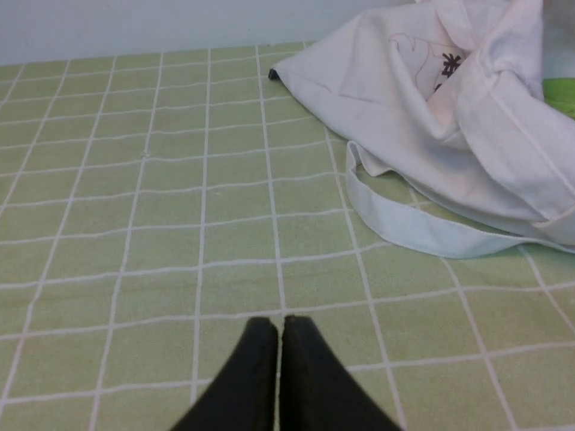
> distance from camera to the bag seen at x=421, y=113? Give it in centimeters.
34.3 centimeters.
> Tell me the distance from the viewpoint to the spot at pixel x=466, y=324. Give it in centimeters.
28.7 centimeters.
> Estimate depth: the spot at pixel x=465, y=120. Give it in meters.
0.296 meters.
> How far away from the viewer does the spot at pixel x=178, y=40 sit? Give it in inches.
21.0 inches.
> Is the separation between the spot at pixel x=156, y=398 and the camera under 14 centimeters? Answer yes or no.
No.
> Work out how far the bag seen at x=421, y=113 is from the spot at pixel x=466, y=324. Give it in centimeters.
13.3 centimeters.
